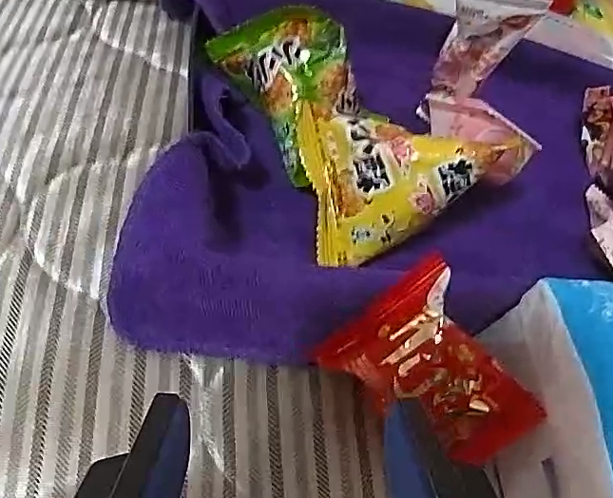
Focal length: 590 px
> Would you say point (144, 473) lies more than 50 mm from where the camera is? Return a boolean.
true
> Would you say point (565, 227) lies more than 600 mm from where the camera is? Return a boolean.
false
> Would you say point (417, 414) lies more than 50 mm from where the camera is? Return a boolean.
true
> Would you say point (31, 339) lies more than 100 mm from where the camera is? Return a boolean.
true
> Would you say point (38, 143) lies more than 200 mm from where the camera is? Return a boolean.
true
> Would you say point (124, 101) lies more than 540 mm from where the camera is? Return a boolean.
false
